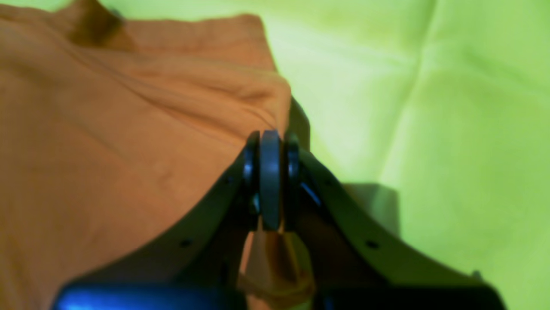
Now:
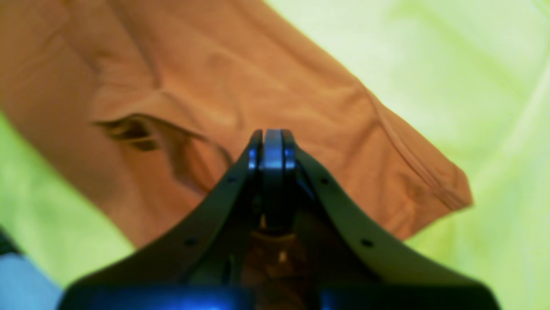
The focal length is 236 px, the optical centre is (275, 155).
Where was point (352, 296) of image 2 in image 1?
on the gripper
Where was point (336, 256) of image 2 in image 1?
on the gripper
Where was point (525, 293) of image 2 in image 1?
out of view
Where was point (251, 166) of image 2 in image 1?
on the gripper
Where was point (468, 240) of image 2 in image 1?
out of view
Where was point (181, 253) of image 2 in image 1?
on the gripper
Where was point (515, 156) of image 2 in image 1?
hidden
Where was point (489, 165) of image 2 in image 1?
hidden
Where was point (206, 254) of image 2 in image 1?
on the gripper
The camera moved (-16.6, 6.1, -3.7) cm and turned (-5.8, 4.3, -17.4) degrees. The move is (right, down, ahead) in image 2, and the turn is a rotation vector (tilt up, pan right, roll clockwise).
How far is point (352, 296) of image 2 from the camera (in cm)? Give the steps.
Same point in image 1: it moves with the camera, so can't triangulate
Depth by eye ≈ 3.8 cm
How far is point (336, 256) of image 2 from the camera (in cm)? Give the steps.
Same point in image 1: it moves with the camera, so can't triangulate
Depth by eye ≈ 6.2 cm
